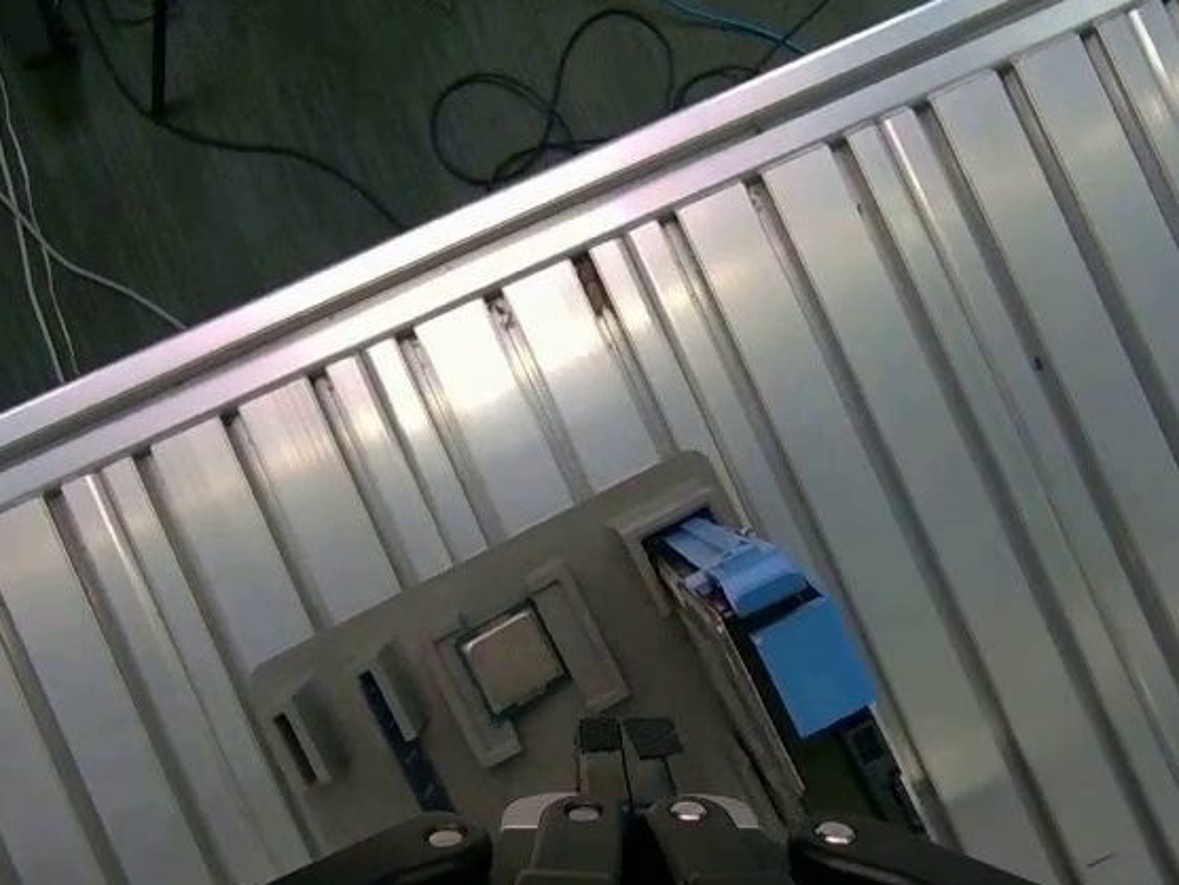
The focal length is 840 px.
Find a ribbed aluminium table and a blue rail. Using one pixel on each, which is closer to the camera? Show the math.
Ribbed aluminium table: at (995, 297), depth ≈ 35.5 cm
Blue rail: at (773, 638), depth ≈ 18.9 cm
Compare the depths: 18.9 < 35.5
Answer: blue rail
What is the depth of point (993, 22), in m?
0.361
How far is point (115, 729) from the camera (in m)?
0.343
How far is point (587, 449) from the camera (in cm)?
35.0
